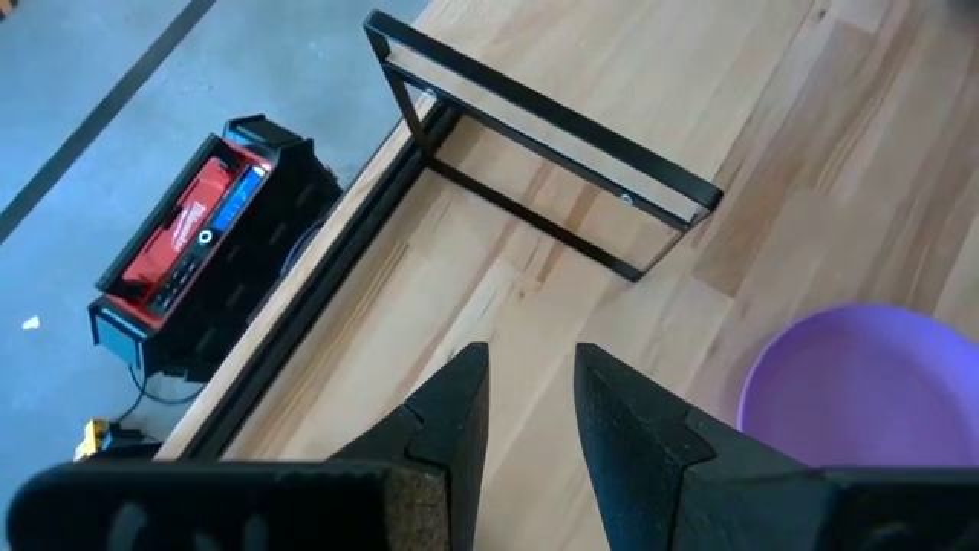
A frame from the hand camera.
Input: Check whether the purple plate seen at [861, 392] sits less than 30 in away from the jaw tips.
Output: Yes
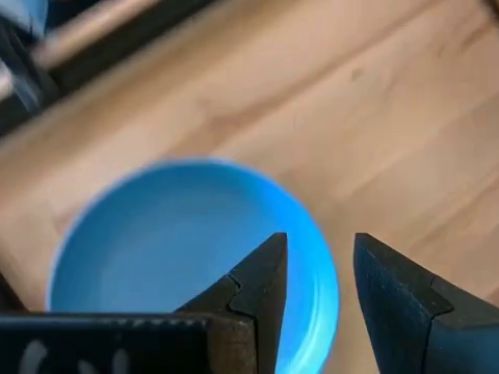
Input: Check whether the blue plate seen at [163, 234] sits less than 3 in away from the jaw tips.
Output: No
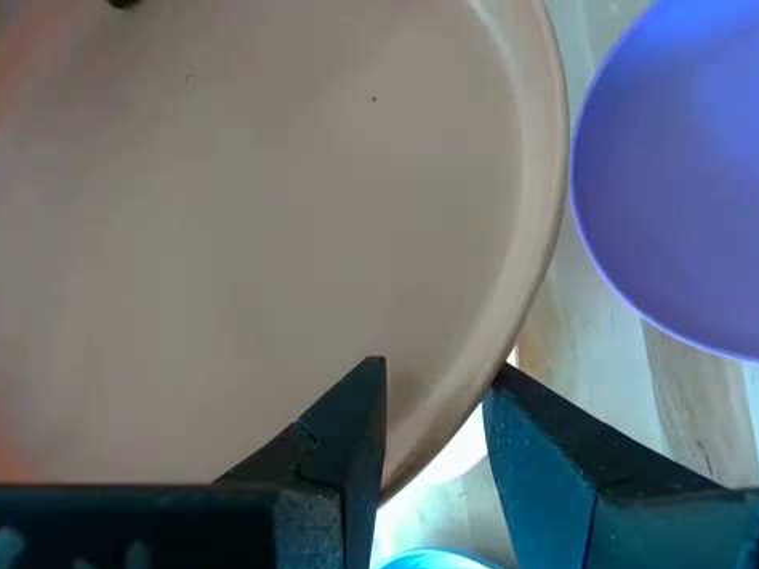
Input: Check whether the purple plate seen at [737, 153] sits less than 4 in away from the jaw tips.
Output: No
